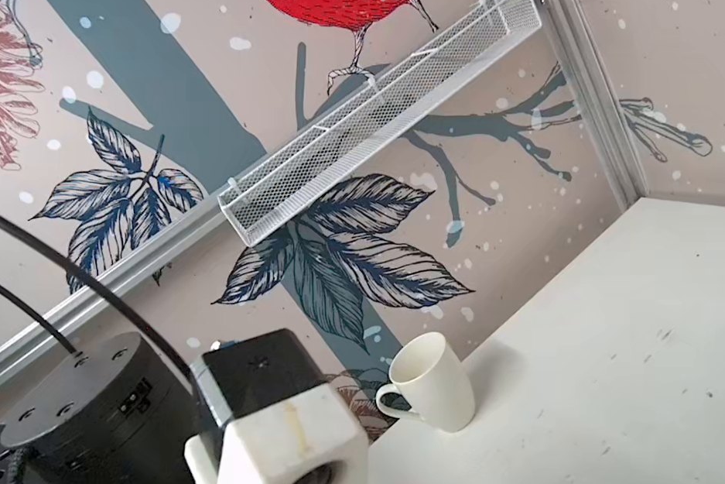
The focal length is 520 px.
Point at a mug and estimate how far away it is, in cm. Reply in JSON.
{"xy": [429, 379], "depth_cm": 61.1}
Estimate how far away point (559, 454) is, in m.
0.549
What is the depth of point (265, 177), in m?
0.627
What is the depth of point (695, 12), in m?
0.624
